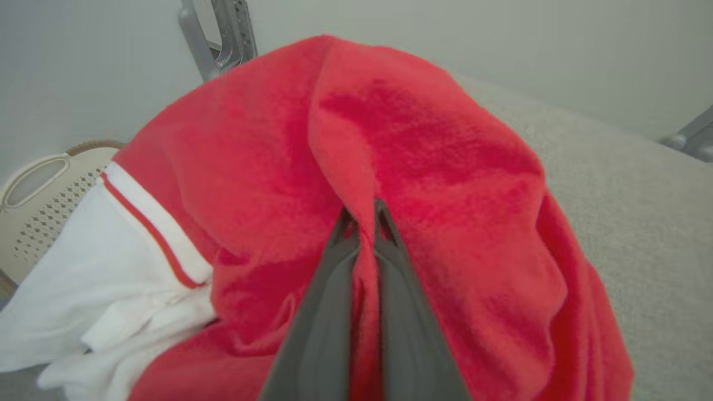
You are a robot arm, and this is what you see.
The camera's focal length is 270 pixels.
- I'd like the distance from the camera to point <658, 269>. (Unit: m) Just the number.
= 0.148
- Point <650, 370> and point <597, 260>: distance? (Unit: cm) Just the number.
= 5.5
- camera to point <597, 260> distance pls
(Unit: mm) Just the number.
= 148
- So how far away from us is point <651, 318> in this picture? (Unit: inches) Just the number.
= 5.2
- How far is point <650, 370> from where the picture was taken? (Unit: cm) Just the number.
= 11.9
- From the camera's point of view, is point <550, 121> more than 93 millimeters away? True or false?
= True.
